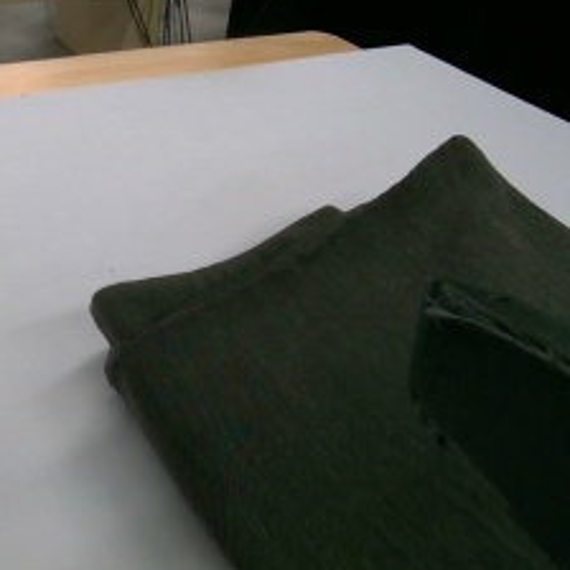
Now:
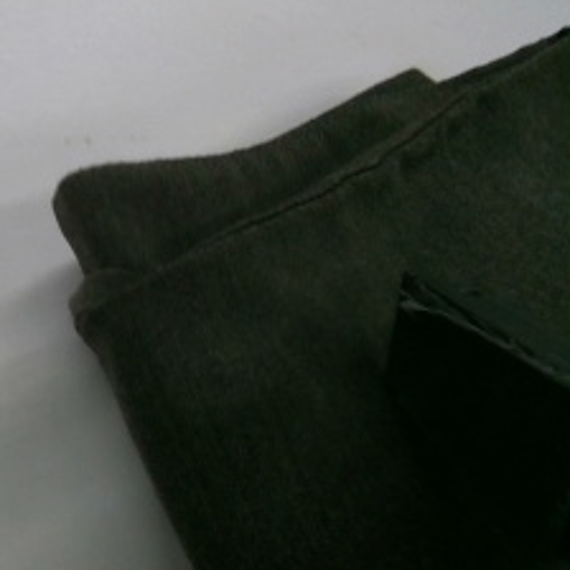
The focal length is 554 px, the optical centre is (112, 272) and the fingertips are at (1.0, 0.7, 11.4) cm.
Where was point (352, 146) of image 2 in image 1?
[271, 255]
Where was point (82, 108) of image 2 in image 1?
[106, 248]
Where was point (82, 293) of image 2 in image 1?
[109, 357]
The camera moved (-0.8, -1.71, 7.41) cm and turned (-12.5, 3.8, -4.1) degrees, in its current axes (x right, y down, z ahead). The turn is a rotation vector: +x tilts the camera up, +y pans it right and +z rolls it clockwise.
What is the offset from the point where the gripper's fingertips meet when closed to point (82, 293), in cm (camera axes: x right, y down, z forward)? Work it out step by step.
In image 1: (109, 357)
Lens distortion: small
Without the rotation = (109, 357) rotated by (12.5, -3.8, 4.1) degrees = (71, 234)
Disparity in y = 234 - 293 = -59 px
Pixels from centre = 234 - 272 = -38 px
Depth = (focal length · move down - pixels from centre · move ahead) / disparity = (554 · (-1.71) - (-38) · 7.41) / (-59) = (-947.34 - (-281.58)) / (-59) = -665.76 / (-59) = 11.3 cm
Right of the camera = (x - centre x) · depth / focal length = (82 - 112) · 11.3 / 554 = -0.6 cm
Down from the camera = (y - centre y) · depth / focal length = (293 - 272) · 11.3 / 554 = 0.4 cm
From the fingertips = (right, down, depth) - fingertips = (-0.6, 0.4, 11.3) - (1.0, 0.7, 11.4) = (-1.6, -0.3, -0.1) cm
Between the fingers? yes
